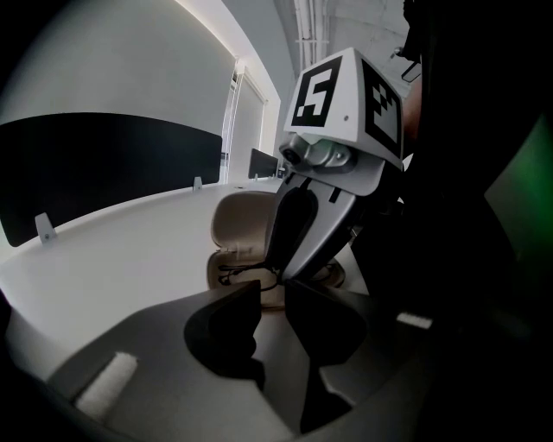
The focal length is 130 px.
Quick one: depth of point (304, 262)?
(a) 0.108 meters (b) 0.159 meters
(a) 0.108 meters
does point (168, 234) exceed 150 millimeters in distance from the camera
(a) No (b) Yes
(b) Yes
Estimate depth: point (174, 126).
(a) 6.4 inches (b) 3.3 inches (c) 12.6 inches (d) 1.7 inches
(c) 12.6 inches
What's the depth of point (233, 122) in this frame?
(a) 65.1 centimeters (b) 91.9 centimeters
(b) 91.9 centimeters
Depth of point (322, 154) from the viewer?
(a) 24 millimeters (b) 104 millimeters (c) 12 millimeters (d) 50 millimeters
(b) 104 millimeters
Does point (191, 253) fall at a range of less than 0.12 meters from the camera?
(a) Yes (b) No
(b) No
